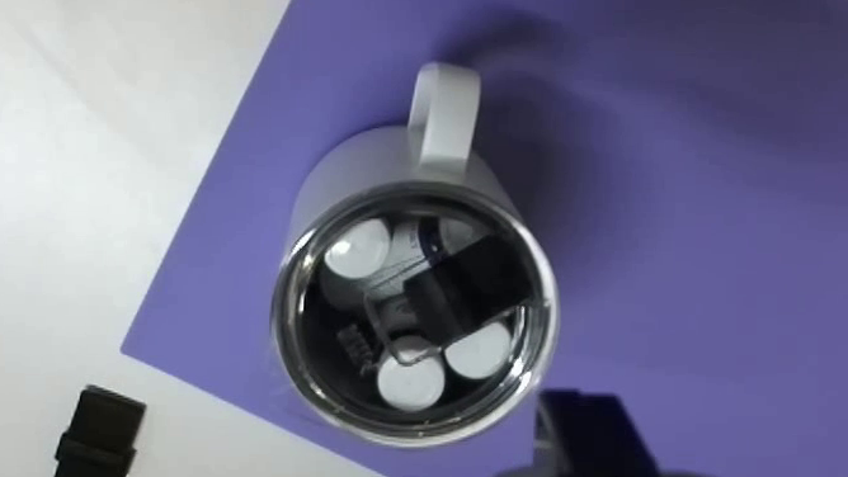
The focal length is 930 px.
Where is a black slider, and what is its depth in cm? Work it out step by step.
Location: (470, 286)
Endpoints: (416, 318), (520, 261)
Apparent size = √((520 - 416)² + (318 - 261)²) = 119 px
Real size ≈ 3.6 cm
Distance = focal length · real size / apparent size = 930 · 3.6 / 119 = 28.1 cm
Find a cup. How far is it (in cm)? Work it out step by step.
Location: (403, 201)
Endpoints: (272, 317), (522, 222)
Apparent size = √((522 - 272)² + (317 - 222)²) = 267 px
Real size ≈ 7.9 cm
Distance = focal length · real size / apparent size = 930 · 7.9 / 267 = 27.5 cm
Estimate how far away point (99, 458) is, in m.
0.395
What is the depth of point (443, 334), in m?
0.286
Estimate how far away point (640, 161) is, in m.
0.362
